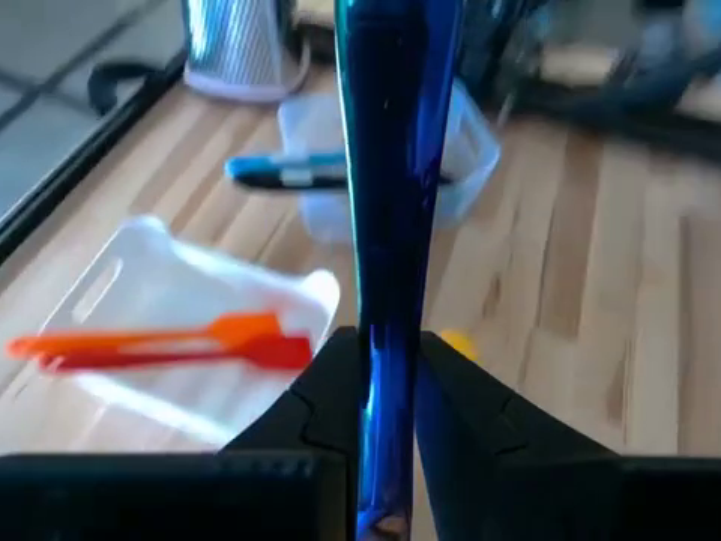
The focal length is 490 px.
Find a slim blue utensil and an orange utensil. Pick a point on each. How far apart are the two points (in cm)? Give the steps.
Slim blue utensil: pixel (395, 32), depth ≈ 6.7 cm
Orange utensil: pixel (235, 328), depth ≈ 41.5 cm
Offset in the image plane ≈ 12.4 cm
Depth offset = 41.5 − 6.7 = 34.8 cm
Distance = √(offset in the image plane² + depth offset²) = √(12.4² + 34.8²) = 36.9 cm
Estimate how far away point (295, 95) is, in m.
0.614
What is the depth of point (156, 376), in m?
0.419
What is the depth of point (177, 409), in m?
0.404
